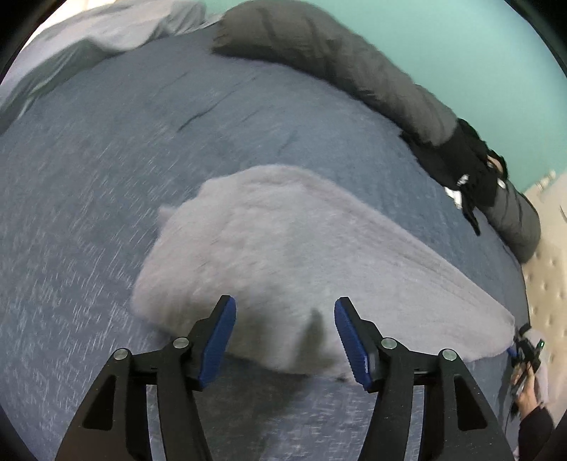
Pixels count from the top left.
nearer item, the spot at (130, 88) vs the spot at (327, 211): the spot at (327, 211)
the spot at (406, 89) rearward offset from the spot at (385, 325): 12 in
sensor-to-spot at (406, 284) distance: 10 in
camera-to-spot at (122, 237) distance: 7 in
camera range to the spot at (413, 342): 9 in
